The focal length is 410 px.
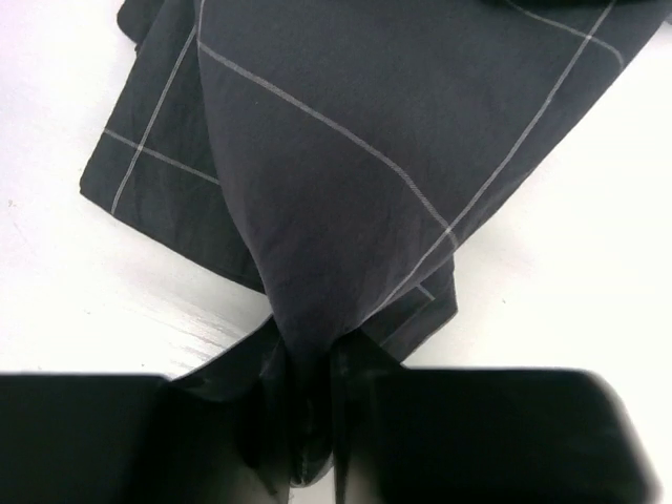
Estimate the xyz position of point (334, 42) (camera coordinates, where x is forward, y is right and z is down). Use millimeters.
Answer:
(122, 1, -65)

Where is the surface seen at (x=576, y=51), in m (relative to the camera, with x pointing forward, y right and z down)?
(0.136, 0.082, -0.069)

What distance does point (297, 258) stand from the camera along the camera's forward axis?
0.359ft

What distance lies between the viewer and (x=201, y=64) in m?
0.123

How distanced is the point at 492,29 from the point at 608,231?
9.9 cm

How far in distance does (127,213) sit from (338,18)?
0.096 metres

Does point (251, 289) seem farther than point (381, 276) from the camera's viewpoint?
Yes

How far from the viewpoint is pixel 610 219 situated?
0.561ft

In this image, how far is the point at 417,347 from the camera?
0.521 feet

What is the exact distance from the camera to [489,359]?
17.2cm

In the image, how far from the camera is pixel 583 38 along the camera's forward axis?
0.446 ft

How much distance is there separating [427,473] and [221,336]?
0.142 m

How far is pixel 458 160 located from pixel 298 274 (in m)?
0.062

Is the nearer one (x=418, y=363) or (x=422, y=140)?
(x=422, y=140)

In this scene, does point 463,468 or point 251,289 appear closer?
point 463,468

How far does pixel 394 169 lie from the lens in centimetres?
12.1

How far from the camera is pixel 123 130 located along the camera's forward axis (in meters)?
0.140

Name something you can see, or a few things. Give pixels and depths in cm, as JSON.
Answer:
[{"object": "dark grid-lined placemat", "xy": [336, 158], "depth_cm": 11.9}, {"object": "counter", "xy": [63, 294], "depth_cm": 15.6}]
